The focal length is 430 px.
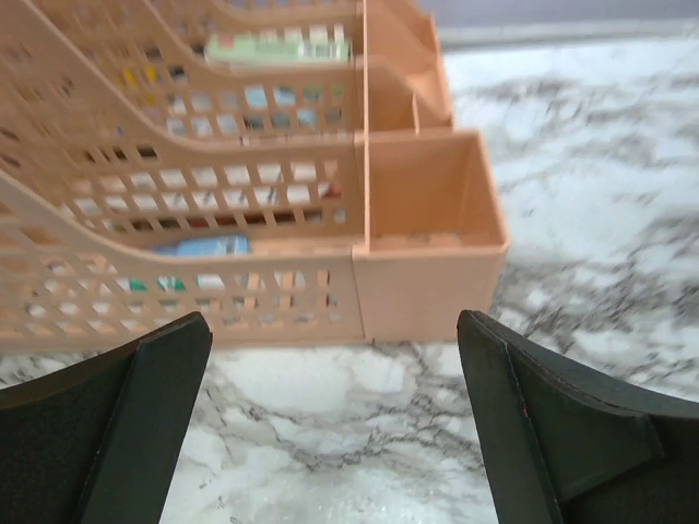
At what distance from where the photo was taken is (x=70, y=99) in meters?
0.220

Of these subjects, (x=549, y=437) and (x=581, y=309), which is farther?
(x=581, y=309)

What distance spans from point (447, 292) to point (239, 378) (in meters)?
0.134

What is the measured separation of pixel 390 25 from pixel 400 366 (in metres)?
0.262

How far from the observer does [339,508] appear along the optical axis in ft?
0.692

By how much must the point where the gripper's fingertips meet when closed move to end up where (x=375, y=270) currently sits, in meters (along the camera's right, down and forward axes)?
(0.017, -0.017, 0.048)

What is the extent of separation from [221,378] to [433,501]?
0.449 feet

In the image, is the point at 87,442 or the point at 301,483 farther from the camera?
the point at 301,483

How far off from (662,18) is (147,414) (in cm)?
59.8

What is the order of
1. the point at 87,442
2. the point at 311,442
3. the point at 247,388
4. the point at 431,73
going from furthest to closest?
the point at 431,73, the point at 247,388, the point at 311,442, the point at 87,442

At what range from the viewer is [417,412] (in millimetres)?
234

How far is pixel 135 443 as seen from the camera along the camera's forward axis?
98 mm

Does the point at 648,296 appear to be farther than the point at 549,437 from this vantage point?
Yes

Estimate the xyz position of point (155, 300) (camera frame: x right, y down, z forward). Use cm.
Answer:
(-10.5, 1.7, 22.6)

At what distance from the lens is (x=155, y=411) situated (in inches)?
4.26

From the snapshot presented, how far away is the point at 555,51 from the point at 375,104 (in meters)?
0.251

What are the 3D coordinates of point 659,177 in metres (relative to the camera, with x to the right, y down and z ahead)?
(0.229, -0.068, 0.317)

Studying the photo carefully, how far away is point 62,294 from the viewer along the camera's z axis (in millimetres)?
230

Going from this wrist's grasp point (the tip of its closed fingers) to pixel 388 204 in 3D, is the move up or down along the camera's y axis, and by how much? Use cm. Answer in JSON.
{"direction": "up", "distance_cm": 5.9}

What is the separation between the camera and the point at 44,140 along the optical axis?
24.0cm

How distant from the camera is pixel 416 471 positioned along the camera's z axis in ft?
0.713

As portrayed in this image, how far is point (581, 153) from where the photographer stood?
1.114 feet

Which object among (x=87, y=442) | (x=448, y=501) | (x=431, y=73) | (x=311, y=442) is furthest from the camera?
(x=431, y=73)

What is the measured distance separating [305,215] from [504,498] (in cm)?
22.1

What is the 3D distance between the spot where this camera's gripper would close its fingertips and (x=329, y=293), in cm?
6.7

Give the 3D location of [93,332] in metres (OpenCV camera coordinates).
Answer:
(-0.158, 0.039, 0.257)

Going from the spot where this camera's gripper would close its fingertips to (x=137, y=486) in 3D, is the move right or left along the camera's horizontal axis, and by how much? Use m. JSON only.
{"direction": "left", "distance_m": 0.043}
